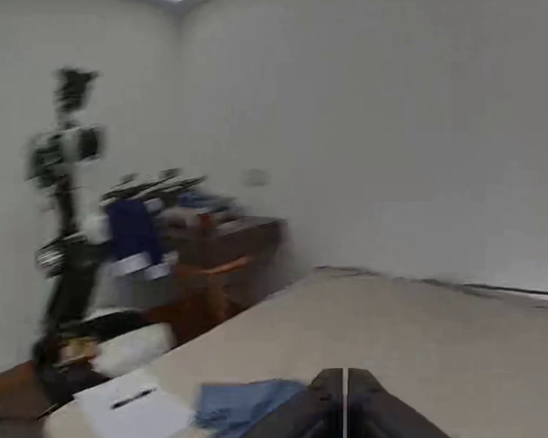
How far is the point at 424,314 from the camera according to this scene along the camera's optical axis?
99.3 cm

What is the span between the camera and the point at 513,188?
3.406 ft

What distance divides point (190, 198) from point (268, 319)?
35.63 inches

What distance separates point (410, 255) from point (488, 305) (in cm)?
47.1

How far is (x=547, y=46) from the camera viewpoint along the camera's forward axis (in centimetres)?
83.5

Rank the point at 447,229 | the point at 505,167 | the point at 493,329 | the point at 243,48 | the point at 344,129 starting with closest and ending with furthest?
the point at 493,329 < the point at 505,167 < the point at 447,229 < the point at 344,129 < the point at 243,48

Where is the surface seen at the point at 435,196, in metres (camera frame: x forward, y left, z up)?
(1.265, -0.720, 0.112)

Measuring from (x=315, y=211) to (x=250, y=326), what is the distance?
0.81m

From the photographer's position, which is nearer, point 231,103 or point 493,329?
point 493,329

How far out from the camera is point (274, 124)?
5.760 ft

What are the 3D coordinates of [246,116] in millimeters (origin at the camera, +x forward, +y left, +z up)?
(1868, 183, 629)

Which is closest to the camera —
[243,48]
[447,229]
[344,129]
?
[447,229]

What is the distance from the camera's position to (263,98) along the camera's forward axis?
177.5 cm

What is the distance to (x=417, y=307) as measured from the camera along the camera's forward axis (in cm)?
106.0

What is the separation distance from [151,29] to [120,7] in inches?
11.92

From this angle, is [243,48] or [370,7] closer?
[370,7]

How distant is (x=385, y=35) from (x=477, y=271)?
4.027 ft

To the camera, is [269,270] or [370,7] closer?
[370,7]

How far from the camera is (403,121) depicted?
1.31m

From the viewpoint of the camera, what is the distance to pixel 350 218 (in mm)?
1554

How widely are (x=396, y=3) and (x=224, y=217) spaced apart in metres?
1.45

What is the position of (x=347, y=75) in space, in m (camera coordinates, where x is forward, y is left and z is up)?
(1.446, -0.339, 0.733)

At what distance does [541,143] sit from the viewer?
3.056 ft
